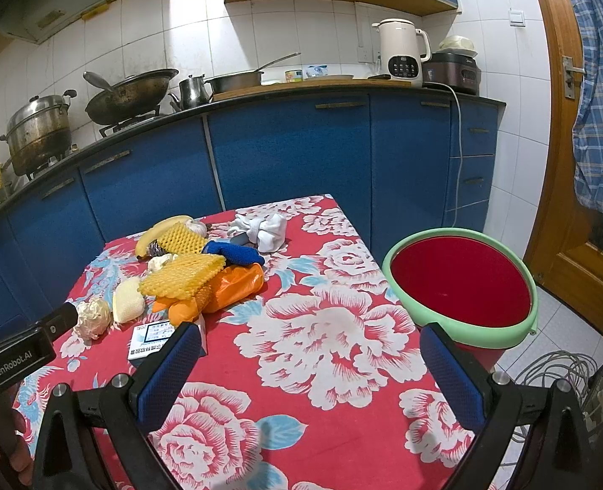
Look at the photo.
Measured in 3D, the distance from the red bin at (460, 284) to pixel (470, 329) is two hundred forty-one millimetres.
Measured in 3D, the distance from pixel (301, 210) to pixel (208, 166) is three hundred three millimetres.
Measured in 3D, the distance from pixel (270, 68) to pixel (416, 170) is seven hundred sixty-two millimetres.
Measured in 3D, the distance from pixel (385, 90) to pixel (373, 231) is four hundred eighty-seven millimetres.
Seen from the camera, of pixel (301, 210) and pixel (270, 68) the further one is pixel (270, 68).
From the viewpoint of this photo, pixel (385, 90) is six hundred sixty-three millimetres away.
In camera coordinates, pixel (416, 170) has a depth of eight hundred forty millimetres.
